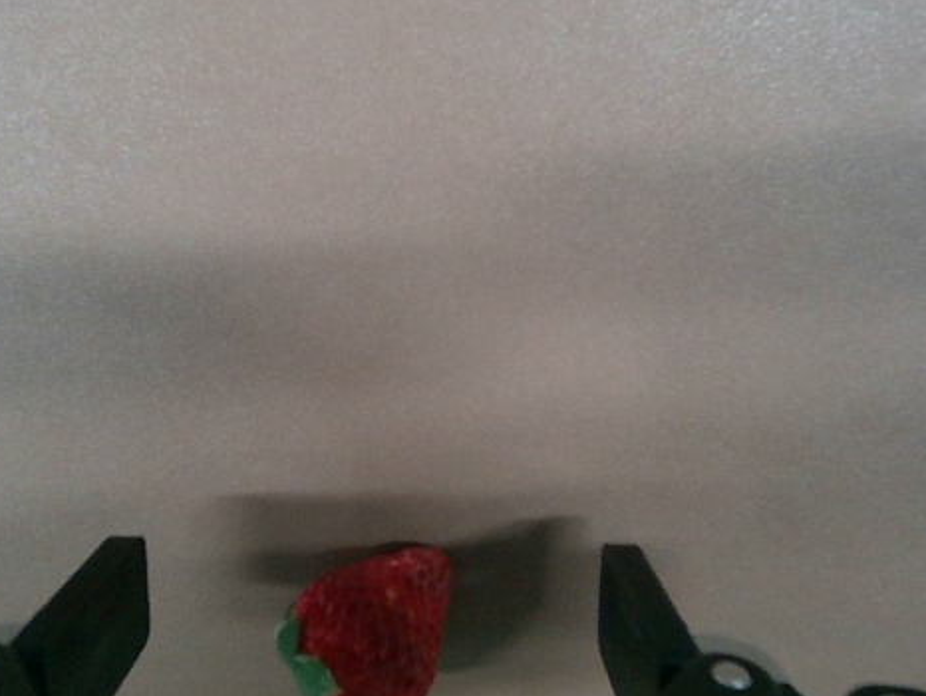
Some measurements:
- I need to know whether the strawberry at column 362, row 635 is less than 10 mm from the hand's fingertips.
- No.
